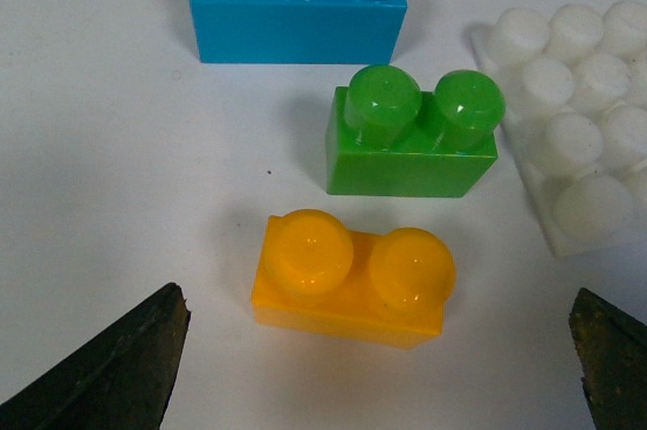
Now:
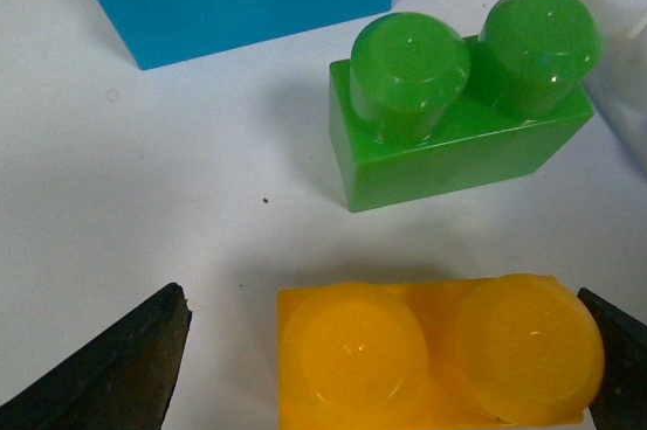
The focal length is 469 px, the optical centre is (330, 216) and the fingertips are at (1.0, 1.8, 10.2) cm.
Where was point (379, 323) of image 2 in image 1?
[329, 232]
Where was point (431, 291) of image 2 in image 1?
[364, 237]
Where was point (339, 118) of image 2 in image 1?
[334, 124]
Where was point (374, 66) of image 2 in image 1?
[362, 93]
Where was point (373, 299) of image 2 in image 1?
[329, 220]
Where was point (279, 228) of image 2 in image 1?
[274, 192]
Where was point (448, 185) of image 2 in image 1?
[399, 190]
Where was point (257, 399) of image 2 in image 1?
[237, 300]
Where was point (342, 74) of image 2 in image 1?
[341, 95]
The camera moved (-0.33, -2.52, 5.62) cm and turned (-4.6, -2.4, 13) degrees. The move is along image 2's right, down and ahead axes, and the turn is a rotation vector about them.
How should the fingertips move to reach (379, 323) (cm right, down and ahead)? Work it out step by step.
In image 1: (329, 232)
Lens distortion: small
With the camera's turn undone = (329, 232) rotated by (4.6, 2.4, -13) degrees = (348, 192)
Parallax in y = 192 - 323 = -131 px
Pixels from centre = 192 - 216 = -24 px
Depth = (focal length × move down - pixels from centre × move ahead) / parallax = (469 × (-2.52) - (-24) × 5.62) / (-131) = (-1181.88 - (-134.88)) / (-131) = -1047 / (-131) = 8.0 cm
Right of the camera = (x - centre x) × depth / focal length = (379 - 330) × 8.0 / 469 = 0.8 cm
Down from the camera = (y - centre y) × depth / focal length = (323 - 216) × 8.0 / 469 = 1.8 cm
Offset = (right, down, depth) - fingertips = (0.8, 1.8, 8.0) - (1.0, 1.8, 10.2) = (-0.2, 0.0, -2.2) cm
Between the fingers? maybe
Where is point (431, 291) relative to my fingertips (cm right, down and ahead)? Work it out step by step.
In image 1: (364, 237)
Lens distortion: small
With the camera's turn undone = (364, 237) rotated by (4.6, 2.4, -13) degrees = (383, 189)
Parallax in y = 189 - 291 = -102 px
Pixels from centre = 189 - 216 = -27 px
Depth = (focal length × move down - pixels from centre × move ahead) / parallax = (469 × (-2.52) - (-27) × 5.62) / (-102) = (-1181.88 - (-151.74)) / (-102) = -1030.14 / (-102) = 10.1 cm
Right of the camera = (x - centre x) × depth / focal length = (431 - 330) × 10.1 / 469 = 2.2 cm
Down from the camera = (y - centre y) × depth / focal length = (291 - 216) × 10.1 / 469 = 1.6 cm
Offset = (right, down, depth) - fingertips = (2.2, 1.6, 10.1) - (1.0, 1.8, 10.2) = (1.2, -0.2, -0.1) cm
Between the fingers? yes
